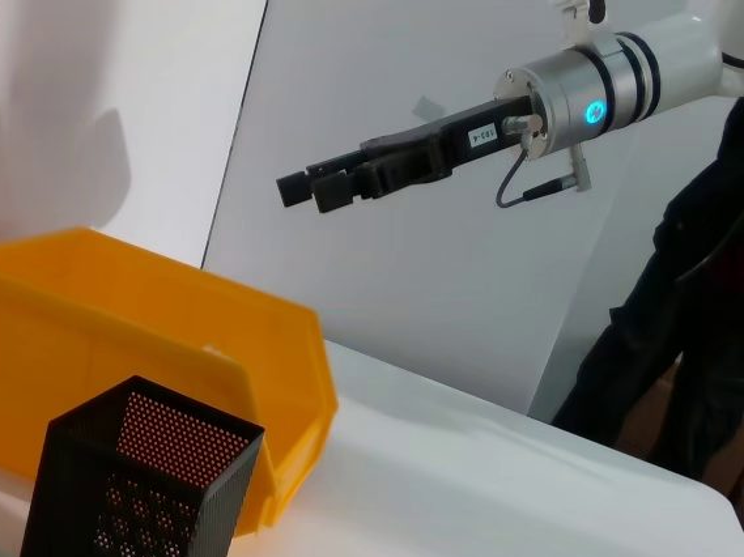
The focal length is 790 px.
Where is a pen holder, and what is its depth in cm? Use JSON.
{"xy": [144, 511], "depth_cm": 32.6}
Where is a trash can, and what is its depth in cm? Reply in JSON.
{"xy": [105, 328], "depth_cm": 42.8}
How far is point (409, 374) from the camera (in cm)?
84.2
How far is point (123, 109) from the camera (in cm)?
64.6
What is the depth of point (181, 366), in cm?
42.0
